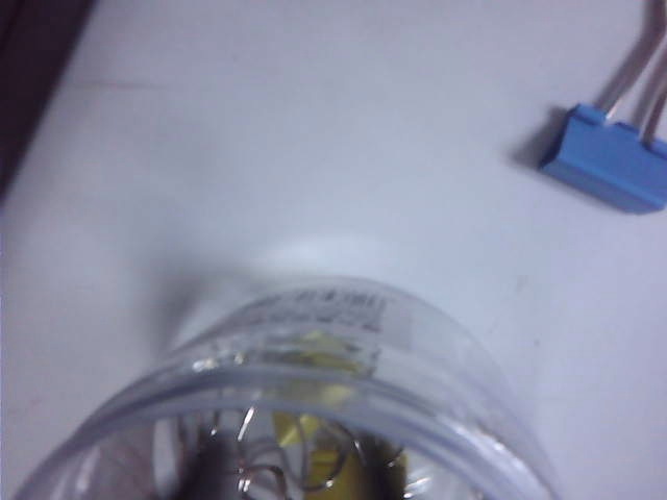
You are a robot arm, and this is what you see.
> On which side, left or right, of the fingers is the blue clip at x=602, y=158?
The blue clip at x=602, y=158? right.
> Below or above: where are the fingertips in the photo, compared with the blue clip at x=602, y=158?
In the photo, the fingertips are below the blue clip at x=602, y=158.
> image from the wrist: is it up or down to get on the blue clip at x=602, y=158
It's up.
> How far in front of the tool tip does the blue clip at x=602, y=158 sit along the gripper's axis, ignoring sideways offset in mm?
Around 35 mm to go.
